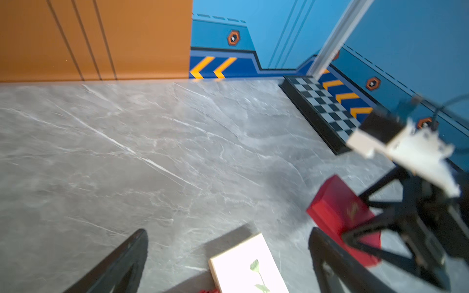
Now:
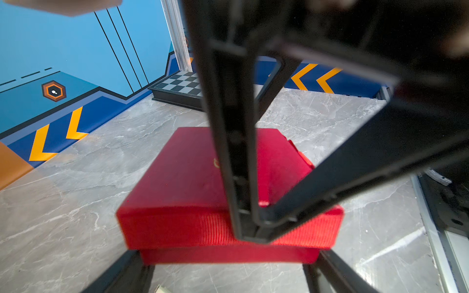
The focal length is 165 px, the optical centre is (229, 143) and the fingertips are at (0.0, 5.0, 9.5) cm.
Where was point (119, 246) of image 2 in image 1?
[232, 182]
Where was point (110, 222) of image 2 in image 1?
[229, 161]
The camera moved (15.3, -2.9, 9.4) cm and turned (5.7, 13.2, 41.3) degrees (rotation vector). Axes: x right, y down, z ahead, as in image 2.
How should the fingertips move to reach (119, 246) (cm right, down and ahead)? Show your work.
Same point in image 1: (232, 182)
Lens distortion: small
Corrected for the turn = (232, 182) rotated by (-5.7, -13.2, -41.3) degrees = (228, 200)
Shift in x = 228 − 119 = 109 px
Pixels from centre = 228 − 229 = -1 px
Depth = (focal length × move right − pixels from centre × move ahead) / shift = (165 × 15.3 − (-1) × 9.4) / 109 = (2524.5 − (-9.4)) / 109 = 2533.9 / 109 = 23.2 cm
Right of the camera ≈ -15.5 cm
Down from the camera ≈ 13.6 cm
Offset = (right, down, depth) − fingertips = (-15.5, 13.6, 23.2) − (0.0, 5.0, 9.5) = (-15.5, 8.6, 13.7) cm
Would the fingertips close on that exact spot? no
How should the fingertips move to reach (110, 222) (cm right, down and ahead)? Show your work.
Same point in image 1: (229, 161)
Lens distortion: small
Corrected for the turn = (229, 161) rotated by (-5.7, -13.2, -41.3) degrees = (212, 186)
Shift in x = 212 − 110 = 102 px
Pixels from centre = 212 − 229 = -17 px
Depth = (focal length × move right − pixels from centre × move ahead) / shift = (165 × 15.3 − (-17) × 9.4) / 102 = (2524.5 − (-159.8)) / 102 = 2684.3 / 102 = 26.3 cm
Right of the camera ≈ -19.0 cm
Down from the camera ≈ 11.9 cm
Offset = (right, down, depth) − fingertips = (-19.0, 11.9, 26.3) − (0.0, 5.0, 9.5) = (-19.0, 6.9, 16.8) cm
Would the fingertips close on that exact spot? no
